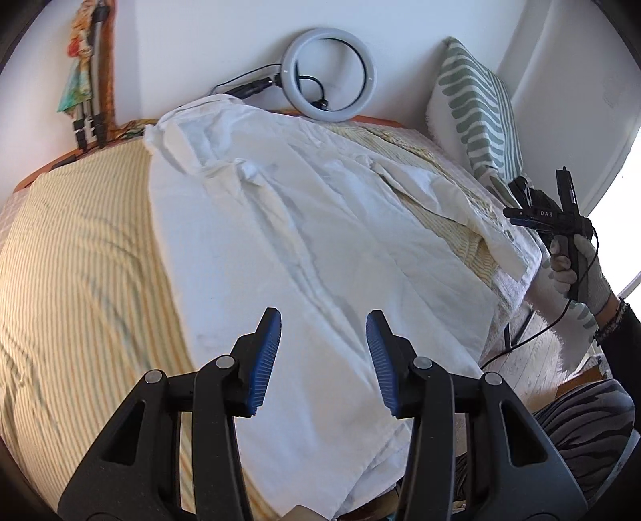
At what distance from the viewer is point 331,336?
0.203 metres

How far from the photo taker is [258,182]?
29.5 cm

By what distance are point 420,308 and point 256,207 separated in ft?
0.688

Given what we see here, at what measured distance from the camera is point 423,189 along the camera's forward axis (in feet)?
1.277

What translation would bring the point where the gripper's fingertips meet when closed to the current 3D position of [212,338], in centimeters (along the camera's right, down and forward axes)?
(-8.7, 3.3, 4.4)

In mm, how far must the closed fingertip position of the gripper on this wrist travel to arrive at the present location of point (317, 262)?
119

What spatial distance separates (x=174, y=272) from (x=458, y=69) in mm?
941

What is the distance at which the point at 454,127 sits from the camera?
665mm

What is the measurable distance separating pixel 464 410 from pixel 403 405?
25 mm

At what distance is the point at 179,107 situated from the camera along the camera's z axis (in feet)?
1.175

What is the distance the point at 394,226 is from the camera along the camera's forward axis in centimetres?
31.8

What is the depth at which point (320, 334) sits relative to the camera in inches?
7.95

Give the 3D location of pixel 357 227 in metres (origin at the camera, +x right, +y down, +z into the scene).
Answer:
(0.041, -0.031, 0.292)

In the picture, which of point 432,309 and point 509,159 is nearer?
point 432,309

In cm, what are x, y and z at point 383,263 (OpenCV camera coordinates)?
(6.6, 1.1, 26.4)

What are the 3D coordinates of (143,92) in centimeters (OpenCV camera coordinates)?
(-36.7, -32.8, 32.4)

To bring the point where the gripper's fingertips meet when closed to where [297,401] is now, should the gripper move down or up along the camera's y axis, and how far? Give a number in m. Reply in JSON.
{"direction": "down", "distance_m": 0.078}

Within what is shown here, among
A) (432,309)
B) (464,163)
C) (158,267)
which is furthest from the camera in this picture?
(464,163)

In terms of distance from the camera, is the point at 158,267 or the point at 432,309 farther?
the point at 432,309

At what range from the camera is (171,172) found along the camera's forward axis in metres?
0.257

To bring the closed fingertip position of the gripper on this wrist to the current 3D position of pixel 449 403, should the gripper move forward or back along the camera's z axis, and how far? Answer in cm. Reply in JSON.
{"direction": "back", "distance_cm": 7.6}

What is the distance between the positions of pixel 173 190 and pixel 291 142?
0.749 feet

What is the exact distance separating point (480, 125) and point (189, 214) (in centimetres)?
82.4

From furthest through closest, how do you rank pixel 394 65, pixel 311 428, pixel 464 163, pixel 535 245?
pixel 464 163, pixel 394 65, pixel 535 245, pixel 311 428

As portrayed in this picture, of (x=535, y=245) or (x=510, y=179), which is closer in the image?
(x=535, y=245)

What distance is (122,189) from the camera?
0.800ft

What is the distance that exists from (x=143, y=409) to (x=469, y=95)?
0.946 metres
